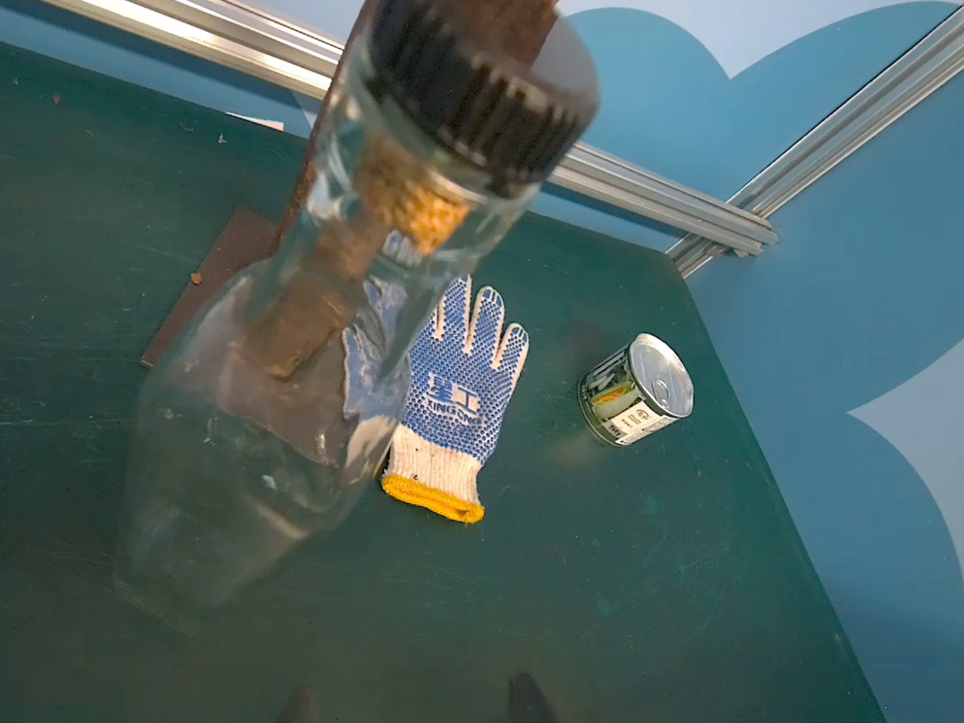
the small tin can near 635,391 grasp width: 92mm
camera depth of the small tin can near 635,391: 417mm
